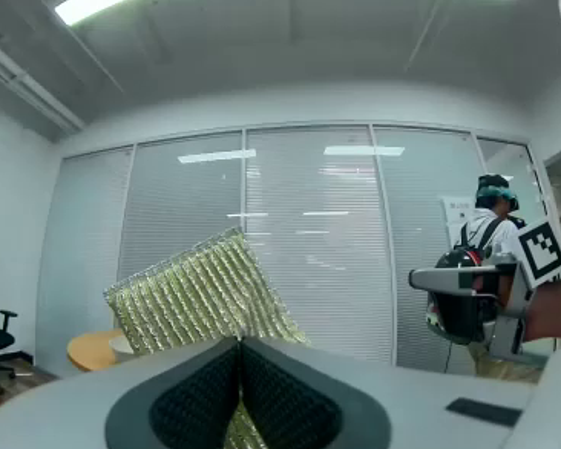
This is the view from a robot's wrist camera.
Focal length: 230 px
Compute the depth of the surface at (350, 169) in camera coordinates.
about 1.98 m

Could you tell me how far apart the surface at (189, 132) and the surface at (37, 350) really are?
about 2.94 m

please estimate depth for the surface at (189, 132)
about 2.04 m

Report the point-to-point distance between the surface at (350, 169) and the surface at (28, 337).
about 3.75 m

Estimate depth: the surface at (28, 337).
about 1.44 m

